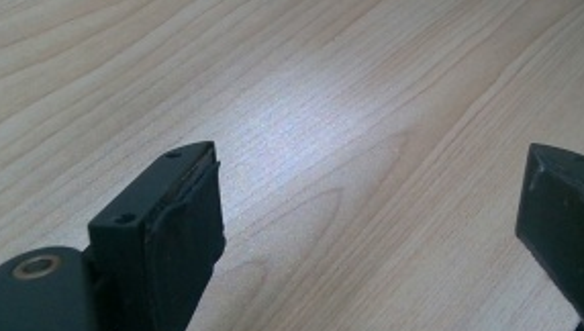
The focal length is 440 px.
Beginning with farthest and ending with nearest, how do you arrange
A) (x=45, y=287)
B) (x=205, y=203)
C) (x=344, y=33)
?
1. (x=344, y=33)
2. (x=205, y=203)
3. (x=45, y=287)

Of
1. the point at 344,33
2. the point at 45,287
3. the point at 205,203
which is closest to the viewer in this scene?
the point at 45,287

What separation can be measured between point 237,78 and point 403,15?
8.8 centimetres

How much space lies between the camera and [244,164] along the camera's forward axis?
17.0cm

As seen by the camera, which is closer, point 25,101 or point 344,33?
point 25,101

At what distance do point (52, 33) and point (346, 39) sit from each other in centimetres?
11.9

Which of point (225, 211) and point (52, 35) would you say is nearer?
point (225, 211)

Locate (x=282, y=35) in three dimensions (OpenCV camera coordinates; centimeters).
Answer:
(-0.3, -5.7, 19.8)

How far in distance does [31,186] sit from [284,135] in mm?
89

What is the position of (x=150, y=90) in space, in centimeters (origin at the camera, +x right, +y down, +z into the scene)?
(-5.4, -2.9, 18.0)

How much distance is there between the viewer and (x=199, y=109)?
179 millimetres

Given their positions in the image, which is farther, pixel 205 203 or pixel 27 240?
pixel 27 240

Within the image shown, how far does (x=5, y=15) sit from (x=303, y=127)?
0.124 m

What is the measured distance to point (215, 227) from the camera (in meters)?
0.107

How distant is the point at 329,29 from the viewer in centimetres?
20.3

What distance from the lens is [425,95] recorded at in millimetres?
193

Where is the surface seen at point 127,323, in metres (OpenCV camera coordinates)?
(-0.028, 0.027, 0.079)

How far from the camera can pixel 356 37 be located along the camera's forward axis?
202 mm

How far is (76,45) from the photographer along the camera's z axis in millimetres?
185

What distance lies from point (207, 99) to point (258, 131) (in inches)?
0.96

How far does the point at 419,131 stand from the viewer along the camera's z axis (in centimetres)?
18.4

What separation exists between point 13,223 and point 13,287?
0.315 feet

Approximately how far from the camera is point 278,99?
0.184 m
